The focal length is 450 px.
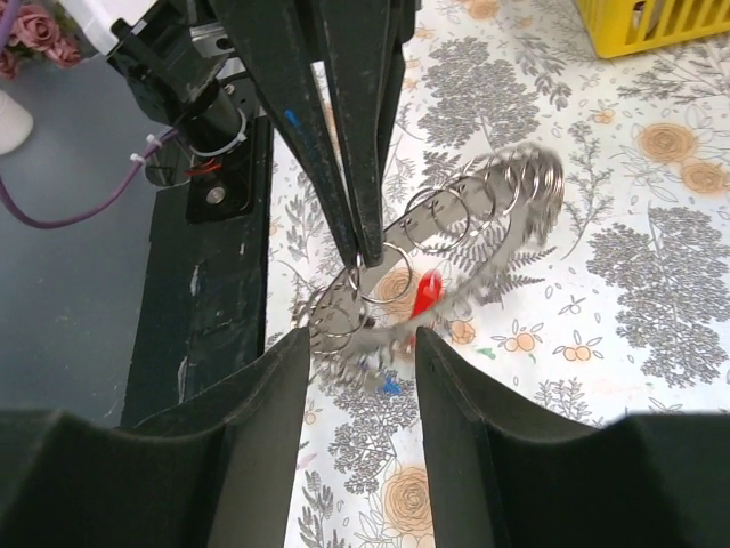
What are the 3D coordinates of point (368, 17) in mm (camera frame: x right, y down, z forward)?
(1, -61, 104)

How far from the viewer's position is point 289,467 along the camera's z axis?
0.11m

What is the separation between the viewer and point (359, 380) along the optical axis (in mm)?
327

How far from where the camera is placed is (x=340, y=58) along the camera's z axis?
10.8 centimetres

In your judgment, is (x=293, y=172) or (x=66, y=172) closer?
(x=293, y=172)

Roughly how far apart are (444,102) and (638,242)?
21.4 centimetres

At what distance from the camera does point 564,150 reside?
0.37 m

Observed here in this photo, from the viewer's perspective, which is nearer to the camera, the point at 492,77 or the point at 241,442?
the point at 241,442

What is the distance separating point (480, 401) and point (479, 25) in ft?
1.57

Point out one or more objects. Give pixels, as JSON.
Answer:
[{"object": "keyring", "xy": [491, 195]}]

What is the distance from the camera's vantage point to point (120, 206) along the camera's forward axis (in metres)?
0.48

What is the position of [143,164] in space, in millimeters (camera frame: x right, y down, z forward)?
(-250, -128, 501)

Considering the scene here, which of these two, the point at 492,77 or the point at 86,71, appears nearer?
the point at 492,77

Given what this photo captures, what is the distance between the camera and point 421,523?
0.28 metres

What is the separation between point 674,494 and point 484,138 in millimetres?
398

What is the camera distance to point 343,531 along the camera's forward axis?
28.7 cm

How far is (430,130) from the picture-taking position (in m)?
0.41
